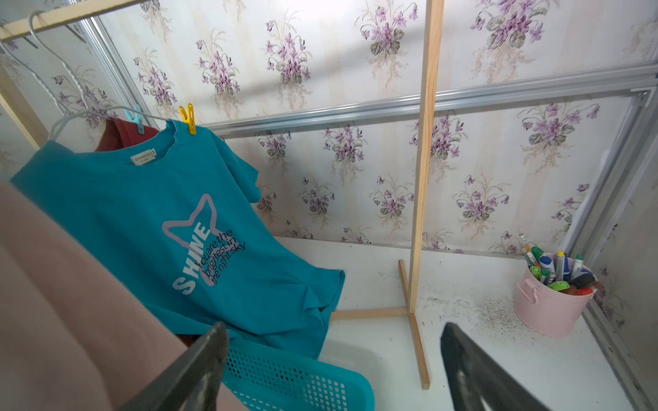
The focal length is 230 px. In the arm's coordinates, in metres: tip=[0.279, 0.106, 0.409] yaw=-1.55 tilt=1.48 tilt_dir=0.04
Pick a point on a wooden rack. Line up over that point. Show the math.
Wooden rack: pixel (424, 178)
Going straight down, the gripper lands: below the image
Error right in the image: about 0.118 m
Error up in the image: about 0.251 m
Image right, in the arm's axes = (cos(yaw), sin(yaw)) = (cos(-1.55), sin(-1.55)) = (0.021, -1.000)
Image up, in the arm's axes = (-sin(yaw), cos(yaw)) = (1.000, 0.021)
Move = error right * image right + error up * image up = 0.118 * (0.021, -1.000) + 0.251 * (1.000, 0.021) = (0.253, -0.113) m
Target = tip + move = (0.279, 0.106) + (0.253, -0.113) = (0.532, -0.007) m
Length of the move = sqrt(0.253^2 + (-0.113)^2) = 0.277 m
Lined up to begin with (within 0.02 m)? 0.277 >= 0.02, so no
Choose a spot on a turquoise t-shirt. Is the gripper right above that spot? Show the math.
Turquoise t-shirt: pixel (142, 199)
Going straight down, the gripper lands: below the image
Error right in the image: about -0.311 m
Error up in the image: about 0.252 m
Image right, in the arm's axes = (cos(yaw), sin(yaw)) = (cos(-1.55), sin(-1.55)) = (0.021, -1.000)
Image up, in the arm's axes = (-sin(yaw), cos(yaw)) = (1.000, 0.021)
Move = error right * image right + error up * image up = -0.311 * (0.021, -1.000) + 0.252 * (1.000, 0.021) = (0.245, 0.316) m
Target = tip + move = (0.279, 0.106) + (0.245, 0.316) = (0.524, 0.422) m
Length of the move = sqrt(0.245^2 + 0.316^2) = 0.400 m
Lined up (within 0.02 m)? 0.400 >= 0.02, so no
